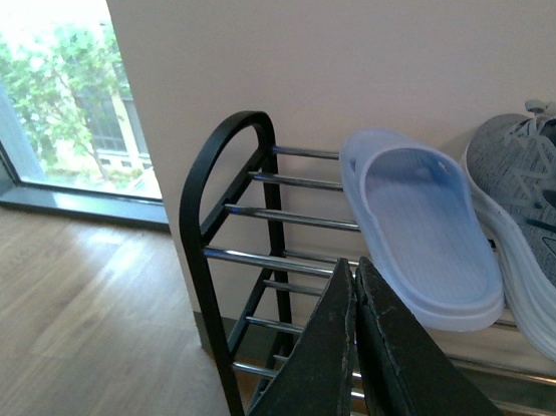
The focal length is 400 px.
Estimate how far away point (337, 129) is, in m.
0.484
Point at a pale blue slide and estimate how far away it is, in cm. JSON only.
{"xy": [406, 190], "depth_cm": 37.0}
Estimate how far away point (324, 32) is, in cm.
42.9
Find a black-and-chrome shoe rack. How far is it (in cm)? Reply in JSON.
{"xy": [208, 225], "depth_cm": 35.6}
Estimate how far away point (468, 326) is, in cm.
24.3
